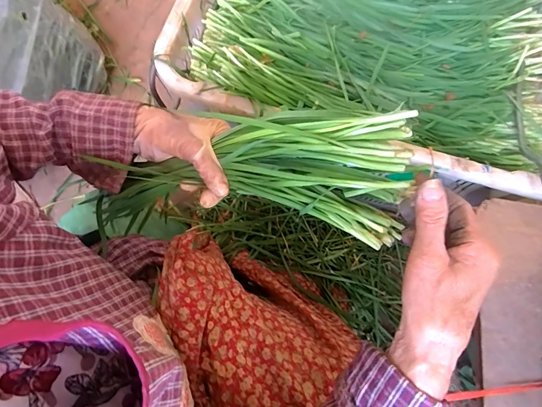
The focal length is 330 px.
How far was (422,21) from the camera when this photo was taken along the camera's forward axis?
56.3 cm

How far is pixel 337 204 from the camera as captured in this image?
290 mm

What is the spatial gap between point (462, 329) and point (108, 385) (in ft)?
0.813

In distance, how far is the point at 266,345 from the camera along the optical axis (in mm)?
360

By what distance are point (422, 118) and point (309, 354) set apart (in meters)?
0.396

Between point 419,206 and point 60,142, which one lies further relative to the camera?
point 60,142

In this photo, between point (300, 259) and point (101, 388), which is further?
point (300, 259)

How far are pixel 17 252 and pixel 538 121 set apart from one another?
0.656 meters

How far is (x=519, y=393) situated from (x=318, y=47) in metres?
0.541

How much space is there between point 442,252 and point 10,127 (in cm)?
40.0

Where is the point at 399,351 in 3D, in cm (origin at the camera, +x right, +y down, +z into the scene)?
(8.8, 10.2, 22.3)

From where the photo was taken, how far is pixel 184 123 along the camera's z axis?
13.09 inches

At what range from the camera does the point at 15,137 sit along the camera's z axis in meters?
0.322

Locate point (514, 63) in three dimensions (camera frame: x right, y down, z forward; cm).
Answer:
(36.6, -21.1, 48.9)

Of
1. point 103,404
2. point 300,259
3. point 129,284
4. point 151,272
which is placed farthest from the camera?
point 300,259

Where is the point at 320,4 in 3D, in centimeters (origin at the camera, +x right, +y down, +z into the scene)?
(8.5, -34.3, 56.1)

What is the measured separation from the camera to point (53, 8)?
785 millimetres

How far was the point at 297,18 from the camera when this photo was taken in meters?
0.547

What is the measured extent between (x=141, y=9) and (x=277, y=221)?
77.4 cm

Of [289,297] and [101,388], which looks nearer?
[101,388]

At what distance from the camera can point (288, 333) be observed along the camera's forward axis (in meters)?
0.403

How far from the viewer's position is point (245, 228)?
2.438 feet

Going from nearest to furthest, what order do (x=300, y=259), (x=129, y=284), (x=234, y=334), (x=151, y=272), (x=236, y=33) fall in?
(x=129, y=284) < (x=234, y=334) < (x=151, y=272) < (x=236, y=33) < (x=300, y=259)
